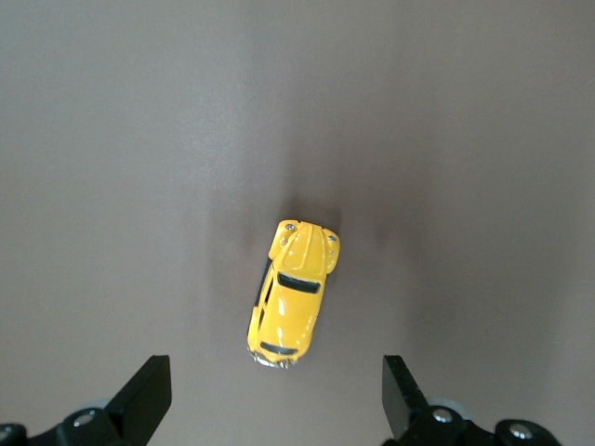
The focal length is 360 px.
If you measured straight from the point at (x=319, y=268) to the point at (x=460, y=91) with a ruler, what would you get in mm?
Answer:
162
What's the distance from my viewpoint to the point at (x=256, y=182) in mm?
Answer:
257
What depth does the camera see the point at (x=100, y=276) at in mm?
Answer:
260
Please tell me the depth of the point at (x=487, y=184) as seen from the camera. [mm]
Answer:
269
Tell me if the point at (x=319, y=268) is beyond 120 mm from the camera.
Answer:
yep
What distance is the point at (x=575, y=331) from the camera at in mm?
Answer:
295
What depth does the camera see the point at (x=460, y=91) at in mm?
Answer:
255
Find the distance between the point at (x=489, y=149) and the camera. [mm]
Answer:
264
